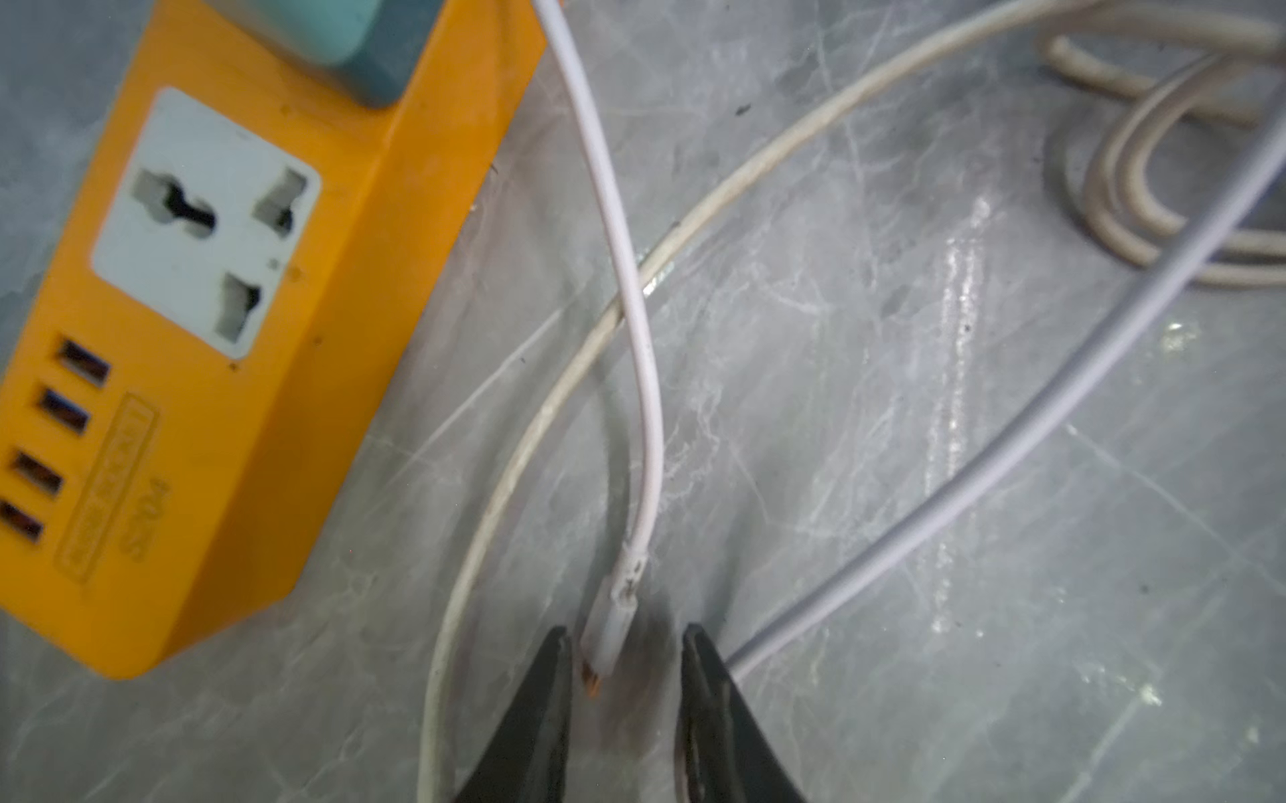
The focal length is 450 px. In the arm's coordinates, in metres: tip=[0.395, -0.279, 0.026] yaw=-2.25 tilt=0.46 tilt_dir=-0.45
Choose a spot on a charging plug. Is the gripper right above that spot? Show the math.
Charging plug: pixel (610, 627)
Where the gripper would land: (632, 638)
Gap right in the image ≈ -0.005 m
Gap up in the image ≈ 0.003 m
Image right, in the arm's axes = (cos(yaw), sin(yaw)) = (cos(-2.25), sin(-2.25)) = (-0.628, -0.778)
Image up, in the arm's axes = (-sin(yaw), cos(yaw)) = (0.778, -0.628)
Move = gap right × image right + gap up × image up = -0.005 × (-0.628, -0.778) + 0.003 × (0.778, -0.628) = (0.005, 0.002) m
New position = tip + move = (0.395, -0.279) + (0.005, 0.002) = (0.400, -0.277) m
Length of the move = √(0.005² + 0.002²) = 0.005 m
Lined up (within 0.02 m)? 0.005 < 0.02, so yes
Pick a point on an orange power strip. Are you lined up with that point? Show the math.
Orange power strip: pixel (209, 431)
Where the gripper would land: (632, 638)
Gap right in the image ≈ -0.071 m
Gap up in the image ≈ 0.045 m
Image right, in the arm's axes = (cos(yaw), sin(yaw)) = (cos(-2.25), sin(-2.25)) = (-0.628, -0.778)
Image up, in the arm's axes = (-sin(yaw), cos(yaw)) = (0.778, -0.628)
Move = gap right × image right + gap up × image up = -0.071 × (-0.628, -0.778) + 0.045 × (0.778, -0.628) = (0.080, 0.027) m
New position = tip + move = (0.395, -0.279) + (0.080, 0.027) = (0.475, -0.252) m
Length of the move = √(0.080² + 0.027²) = 0.084 m
Lined up (within 0.02 m)? 0.084 ≥ 0.02, so no
